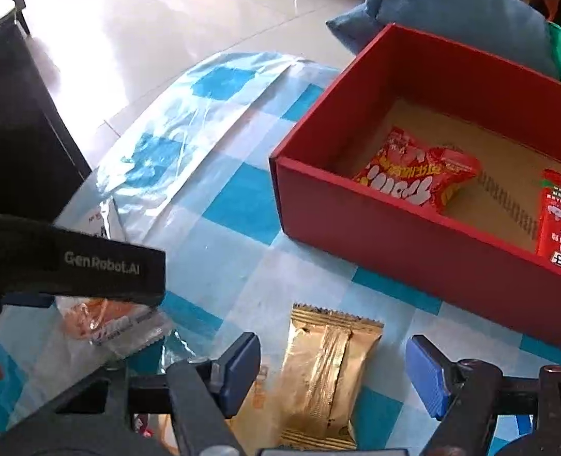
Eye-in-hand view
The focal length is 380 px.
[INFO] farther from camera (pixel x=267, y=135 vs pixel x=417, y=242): pixel x=267, y=135
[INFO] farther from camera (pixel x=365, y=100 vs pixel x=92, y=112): pixel x=92, y=112
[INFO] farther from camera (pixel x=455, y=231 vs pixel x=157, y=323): pixel x=157, y=323
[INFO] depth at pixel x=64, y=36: 114.4 centimetres
